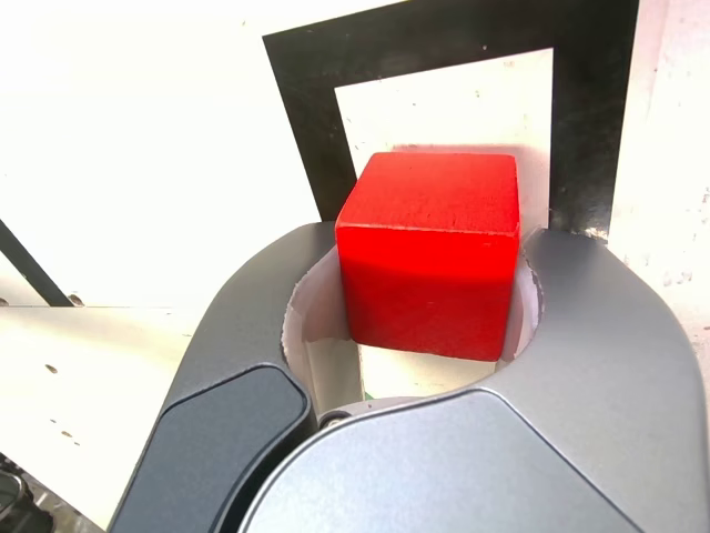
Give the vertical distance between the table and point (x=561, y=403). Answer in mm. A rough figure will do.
It's 92 millimeters up.
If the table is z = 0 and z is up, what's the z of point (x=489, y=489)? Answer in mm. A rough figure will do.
Its height is 106 millimeters.
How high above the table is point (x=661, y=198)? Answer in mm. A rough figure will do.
It's 0 millimeters up.
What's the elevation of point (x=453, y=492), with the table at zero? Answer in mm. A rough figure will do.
Its height is 107 millimeters.
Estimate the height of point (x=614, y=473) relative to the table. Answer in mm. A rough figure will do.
It's 101 millimeters up.
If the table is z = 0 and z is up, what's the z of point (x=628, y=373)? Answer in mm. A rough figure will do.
Its height is 84 millimeters.
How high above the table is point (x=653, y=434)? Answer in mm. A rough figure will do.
Its height is 94 millimeters.
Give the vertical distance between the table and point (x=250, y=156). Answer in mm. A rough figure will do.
It's 0 millimeters up.
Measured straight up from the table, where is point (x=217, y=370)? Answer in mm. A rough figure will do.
It's 93 millimeters up.
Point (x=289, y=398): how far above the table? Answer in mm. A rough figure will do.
It's 96 millimeters up.
